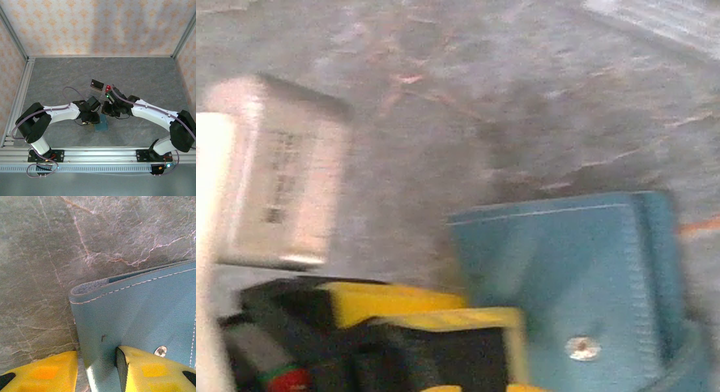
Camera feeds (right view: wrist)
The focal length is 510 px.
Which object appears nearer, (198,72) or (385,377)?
(385,377)

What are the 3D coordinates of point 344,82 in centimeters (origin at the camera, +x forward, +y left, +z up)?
(22.2, 4.8, 4.9)

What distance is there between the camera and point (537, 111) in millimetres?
176

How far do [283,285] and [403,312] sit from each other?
0.139 feet

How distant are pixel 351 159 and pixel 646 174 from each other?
128 mm

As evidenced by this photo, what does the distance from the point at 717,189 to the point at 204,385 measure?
0.473ft

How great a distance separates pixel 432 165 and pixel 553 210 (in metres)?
0.06

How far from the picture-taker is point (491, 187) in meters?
0.19

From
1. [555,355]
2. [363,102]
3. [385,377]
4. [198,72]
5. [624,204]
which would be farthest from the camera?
[198,72]

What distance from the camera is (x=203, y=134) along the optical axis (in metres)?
0.11

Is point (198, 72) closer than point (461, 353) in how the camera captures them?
No

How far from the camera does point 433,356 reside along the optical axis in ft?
0.42

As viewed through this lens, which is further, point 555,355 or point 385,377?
point 555,355

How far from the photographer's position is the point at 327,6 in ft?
0.72

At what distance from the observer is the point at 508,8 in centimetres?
17.4

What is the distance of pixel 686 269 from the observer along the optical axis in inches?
6.22

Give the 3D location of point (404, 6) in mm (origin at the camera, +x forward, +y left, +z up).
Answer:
(197, 20, 72)

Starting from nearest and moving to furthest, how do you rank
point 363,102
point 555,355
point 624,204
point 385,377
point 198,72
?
1. point 385,377
2. point 624,204
3. point 555,355
4. point 363,102
5. point 198,72

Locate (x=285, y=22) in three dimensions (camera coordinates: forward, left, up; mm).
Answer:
(234, 77, 77)

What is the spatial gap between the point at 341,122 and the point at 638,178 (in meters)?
0.09

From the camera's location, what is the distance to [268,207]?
0.367ft

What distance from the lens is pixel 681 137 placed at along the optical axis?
5.96 inches

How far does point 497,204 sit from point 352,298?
62 millimetres
